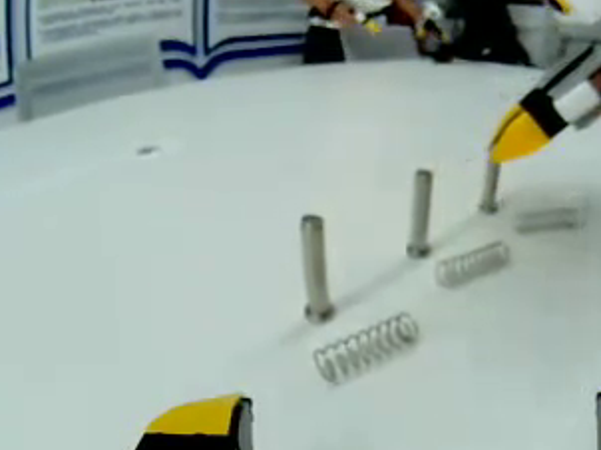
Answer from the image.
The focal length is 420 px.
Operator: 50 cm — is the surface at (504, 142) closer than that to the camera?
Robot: Yes
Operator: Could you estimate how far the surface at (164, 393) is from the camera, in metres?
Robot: 0.186 m
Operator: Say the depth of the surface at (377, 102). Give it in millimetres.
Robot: 748 mm
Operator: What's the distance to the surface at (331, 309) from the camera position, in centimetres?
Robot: 23.4 cm
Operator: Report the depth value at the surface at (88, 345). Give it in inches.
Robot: 8.5 in
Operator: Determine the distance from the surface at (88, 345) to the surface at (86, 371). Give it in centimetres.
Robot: 2.0 cm
